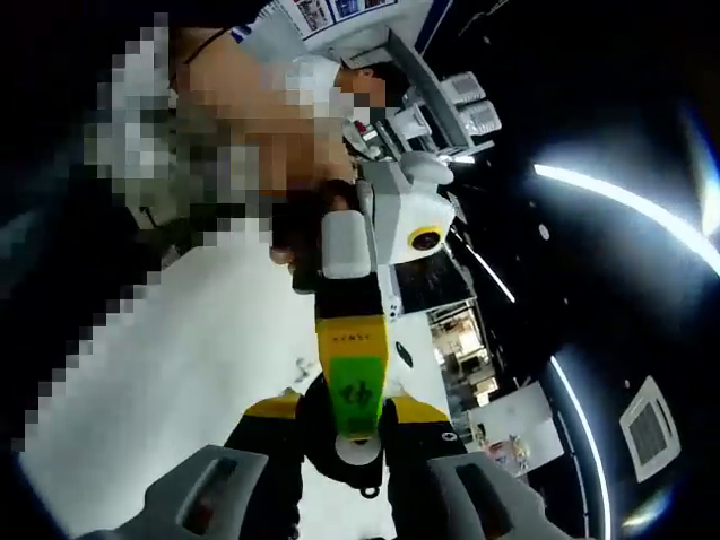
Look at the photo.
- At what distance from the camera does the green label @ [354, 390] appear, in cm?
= 7.7
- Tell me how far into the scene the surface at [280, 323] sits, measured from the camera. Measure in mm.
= 248
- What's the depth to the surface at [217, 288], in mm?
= 187
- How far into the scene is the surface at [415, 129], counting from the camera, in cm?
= 170.0
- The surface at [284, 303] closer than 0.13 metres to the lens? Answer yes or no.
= No.
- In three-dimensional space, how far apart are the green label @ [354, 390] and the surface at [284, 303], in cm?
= 21.3
